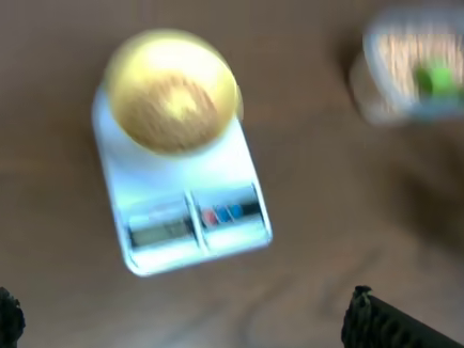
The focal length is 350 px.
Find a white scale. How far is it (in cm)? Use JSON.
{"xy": [188, 207], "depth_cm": 35.1}
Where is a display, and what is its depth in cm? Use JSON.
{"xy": [172, 230], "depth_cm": 34.5}
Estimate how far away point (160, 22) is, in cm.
43.1
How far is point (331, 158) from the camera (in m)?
0.419
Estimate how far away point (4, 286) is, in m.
0.323
